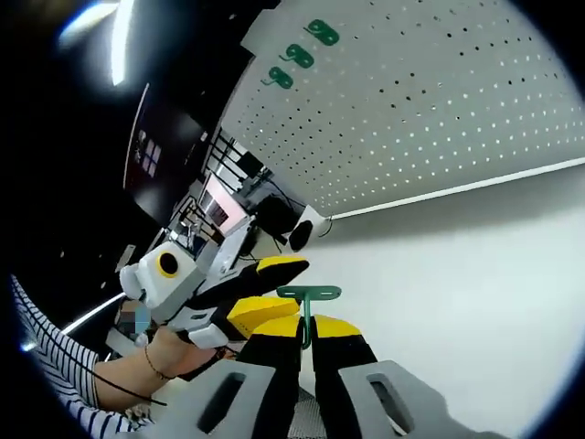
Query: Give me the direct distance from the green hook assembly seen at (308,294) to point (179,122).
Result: Around 64.1 centimeters.
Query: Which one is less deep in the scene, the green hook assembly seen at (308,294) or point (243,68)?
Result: The green hook assembly seen at (308,294).
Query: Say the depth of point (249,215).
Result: Around 70.8 centimeters.
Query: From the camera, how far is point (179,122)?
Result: Around 45.8 centimeters.
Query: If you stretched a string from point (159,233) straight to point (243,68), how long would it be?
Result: Around 491.7 centimeters.
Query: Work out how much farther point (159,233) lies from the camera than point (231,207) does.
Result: Around 384.9 centimeters.
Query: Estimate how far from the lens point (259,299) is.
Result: Around 12.7 centimeters.
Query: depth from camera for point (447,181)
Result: Around 25.1 centimeters.
